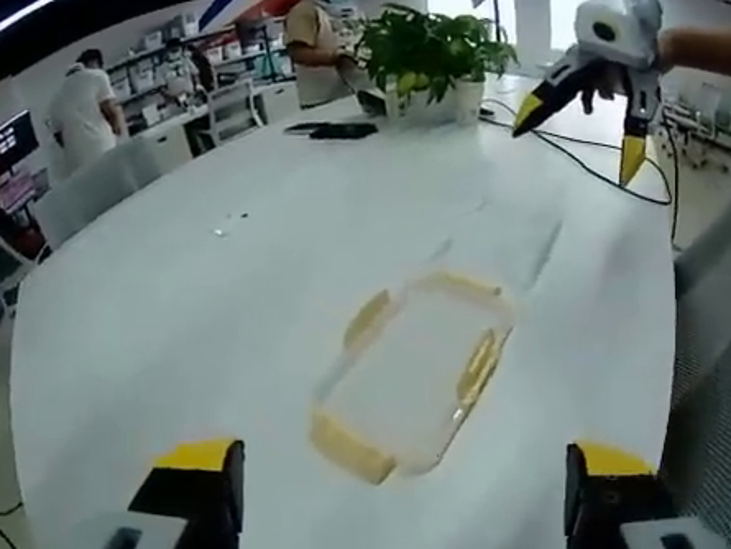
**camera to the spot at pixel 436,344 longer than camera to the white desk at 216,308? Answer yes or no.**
no

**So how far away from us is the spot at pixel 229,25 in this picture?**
4.189m

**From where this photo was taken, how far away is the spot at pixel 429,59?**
0.679m

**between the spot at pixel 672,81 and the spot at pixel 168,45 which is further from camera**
the spot at pixel 168,45

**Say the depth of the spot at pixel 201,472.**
0.080m

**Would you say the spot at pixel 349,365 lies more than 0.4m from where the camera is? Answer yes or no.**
no

